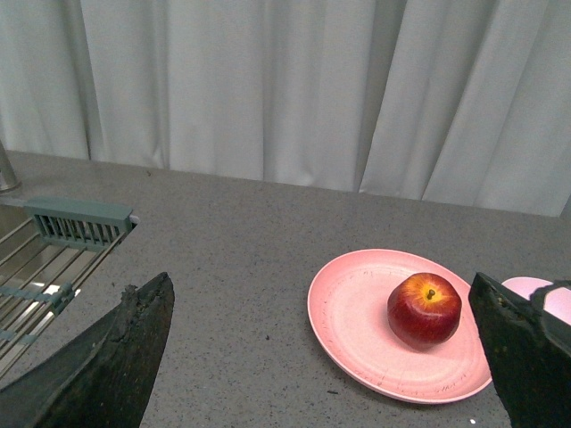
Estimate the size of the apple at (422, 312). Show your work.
Physical size ≈ 8.4 cm
Opposite edges: (398, 337), (451, 284)
Size in the image = √((451 - 398)² + (337 - 284)²) = 75 px
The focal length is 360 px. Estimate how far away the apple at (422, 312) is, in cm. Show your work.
Distance from the camera = focal length · physical size / size in the image = 360 · 8.4 / 75 = 40.3 cm
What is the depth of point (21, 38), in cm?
65.1
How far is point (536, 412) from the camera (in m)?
0.08
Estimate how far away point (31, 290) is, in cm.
55.8
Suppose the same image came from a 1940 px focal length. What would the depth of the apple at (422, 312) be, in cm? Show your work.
Distance from the camera = focal length · physical size / size in the image = 1940 · 8.4 / 75 = 217.3 cm
